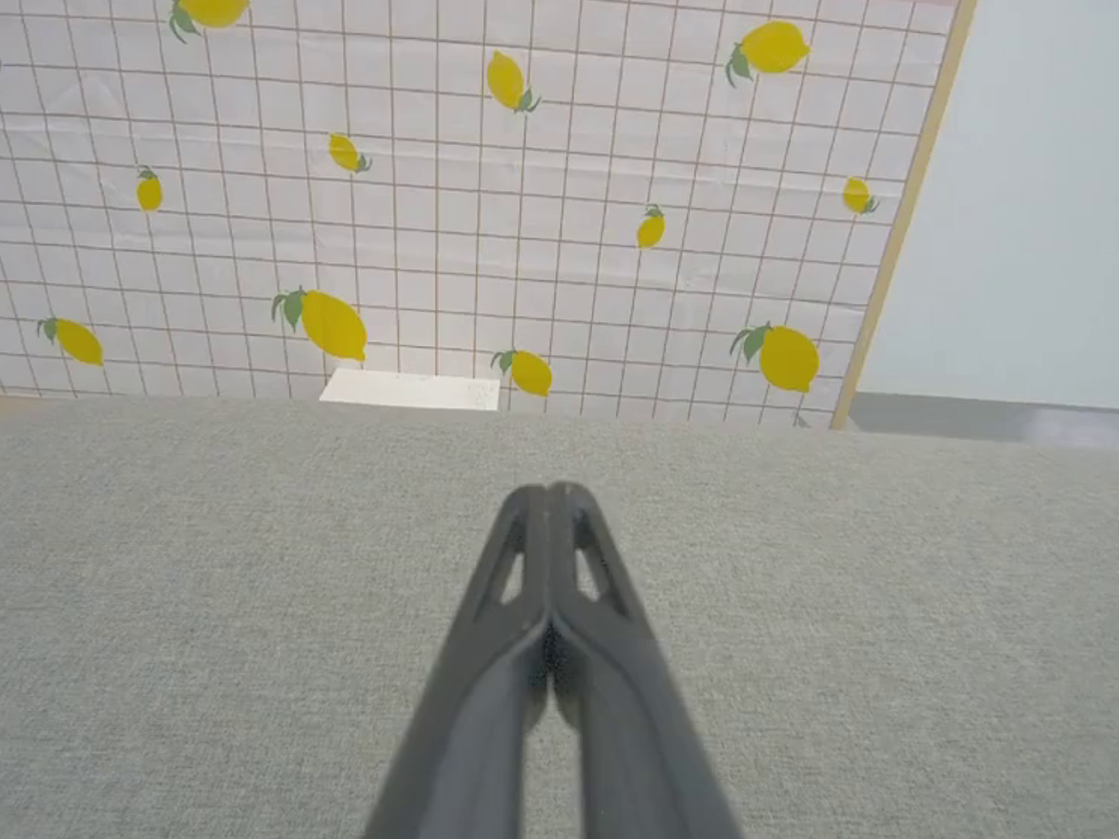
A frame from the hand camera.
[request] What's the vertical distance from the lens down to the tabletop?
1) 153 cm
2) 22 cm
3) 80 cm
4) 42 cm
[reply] 2) 22 cm
